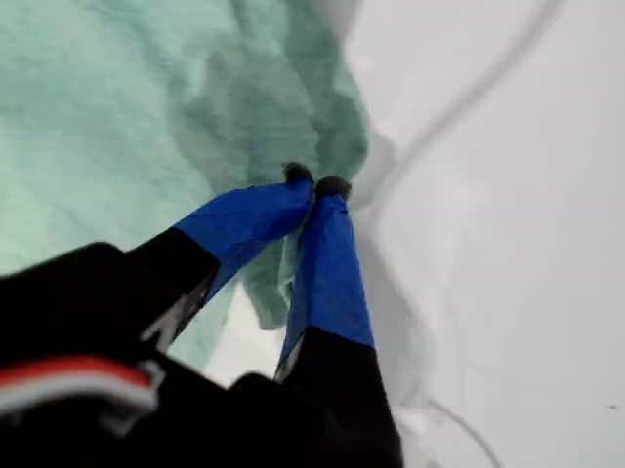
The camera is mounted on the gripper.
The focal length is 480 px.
the surface at 529,394 depth estimate: 26.6 cm
the surface at 510,430 observed depth: 27.9 cm
camera depth of the surface at 568,408: 26.2 cm
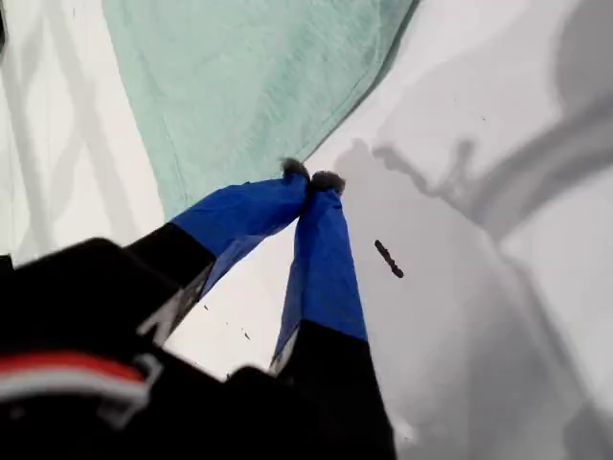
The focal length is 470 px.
the surface at 391,115 depth estimate: 18.9 cm
the surface at 565,189 observed depth: 15.1 cm
camera depth of the surface at 608,67: 13.9 cm
